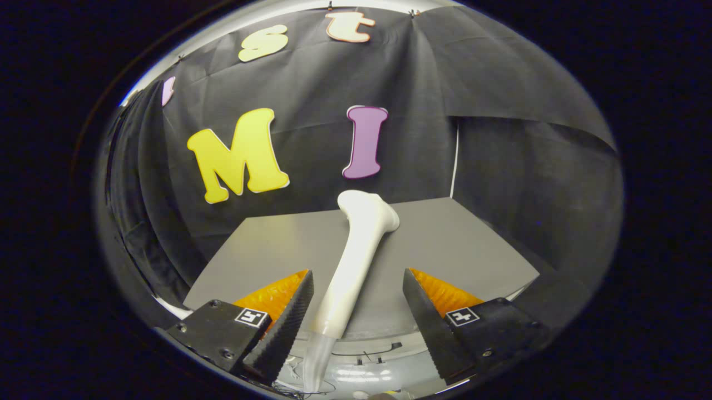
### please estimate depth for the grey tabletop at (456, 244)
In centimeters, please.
It's about 25 cm away.

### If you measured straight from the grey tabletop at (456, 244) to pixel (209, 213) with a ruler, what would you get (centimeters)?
The distance is about 81 cm.

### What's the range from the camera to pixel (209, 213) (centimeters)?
53 cm or so.

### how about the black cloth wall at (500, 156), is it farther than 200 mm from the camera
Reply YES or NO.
YES

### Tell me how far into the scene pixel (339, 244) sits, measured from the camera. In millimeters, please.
281 mm, roughly.

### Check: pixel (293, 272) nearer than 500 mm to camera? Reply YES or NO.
YES

